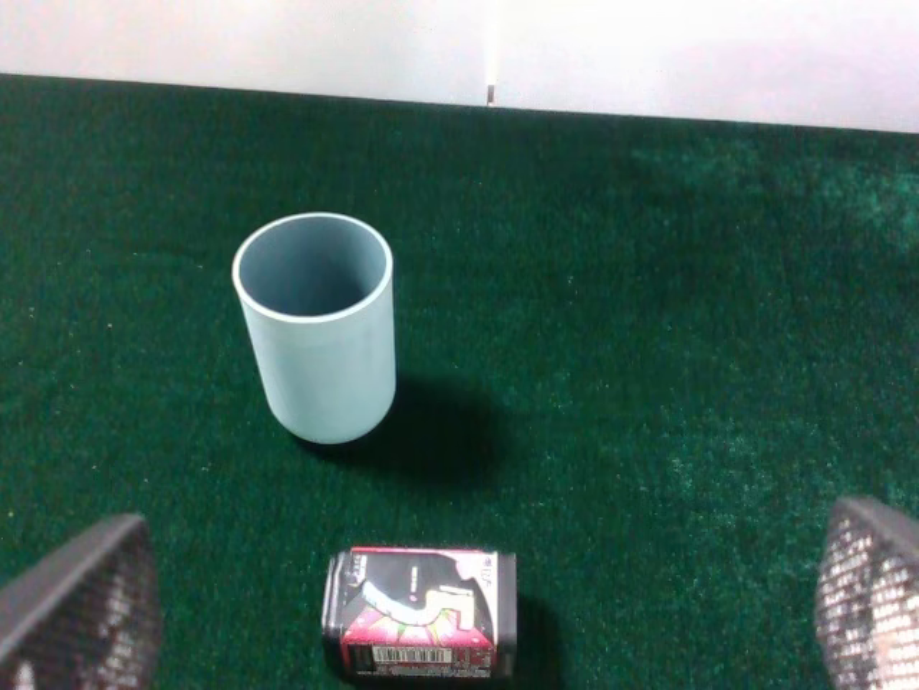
<question>The gripper should point straight at the black box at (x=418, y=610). How far must it move in each in-plane direction? Tell me briefly.</question>
<answer>0.8 inches left and 6.1 inches down, roughly.</answer>
<question>Check whether the cup lies right of the TCP. Reply YES or NO.</question>
<answer>NO.</answer>
<question>How much more forward travel do the fingers need to be level with the cup? Tell me briefly.</question>
<answer>It's 10.0 inches.</answer>
